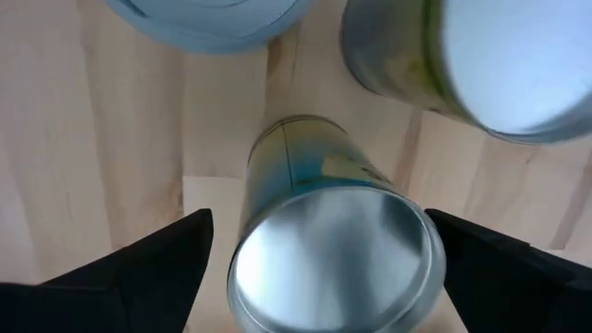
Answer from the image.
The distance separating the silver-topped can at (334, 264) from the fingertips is 0.02 meters.
